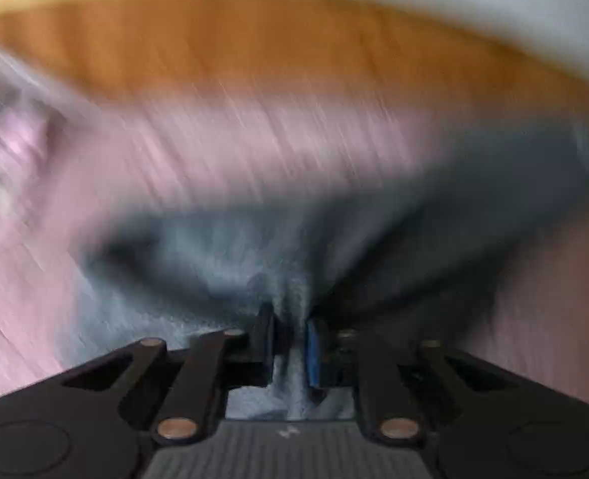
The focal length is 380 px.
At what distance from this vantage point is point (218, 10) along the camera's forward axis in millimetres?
408

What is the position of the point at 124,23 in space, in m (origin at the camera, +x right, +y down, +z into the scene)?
(-0.215, -0.273, 0.387)

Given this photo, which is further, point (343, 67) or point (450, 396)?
point (343, 67)

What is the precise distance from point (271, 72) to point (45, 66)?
12.66 inches

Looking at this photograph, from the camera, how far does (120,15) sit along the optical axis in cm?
37.8

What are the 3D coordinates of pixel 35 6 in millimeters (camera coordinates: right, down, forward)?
(-333, -298, 330)

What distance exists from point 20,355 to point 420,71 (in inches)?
25.52

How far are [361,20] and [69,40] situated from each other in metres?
0.395

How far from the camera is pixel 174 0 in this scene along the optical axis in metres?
0.386

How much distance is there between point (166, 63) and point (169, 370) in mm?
466

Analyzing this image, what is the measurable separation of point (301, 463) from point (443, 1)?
0.580m

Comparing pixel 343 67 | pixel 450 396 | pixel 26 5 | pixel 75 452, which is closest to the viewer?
pixel 75 452

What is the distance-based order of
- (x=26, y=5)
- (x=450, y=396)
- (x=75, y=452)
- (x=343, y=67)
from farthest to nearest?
1. (x=343, y=67)
2. (x=26, y=5)
3. (x=450, y=396)
4. (x=75, y=452)

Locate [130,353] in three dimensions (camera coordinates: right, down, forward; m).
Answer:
(-0.042, 0.029, 0.086)

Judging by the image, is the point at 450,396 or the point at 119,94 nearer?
the point at 450,396

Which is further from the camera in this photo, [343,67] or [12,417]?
[343,67]

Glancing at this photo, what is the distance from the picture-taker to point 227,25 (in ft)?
1.390

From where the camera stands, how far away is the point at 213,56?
0.452 m

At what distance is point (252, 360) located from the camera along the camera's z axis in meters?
0.094

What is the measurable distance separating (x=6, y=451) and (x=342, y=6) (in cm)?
53.6

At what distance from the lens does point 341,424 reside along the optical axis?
0.206ft

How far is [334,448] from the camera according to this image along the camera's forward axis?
0.184 ft

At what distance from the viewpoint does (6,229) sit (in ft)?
1.208
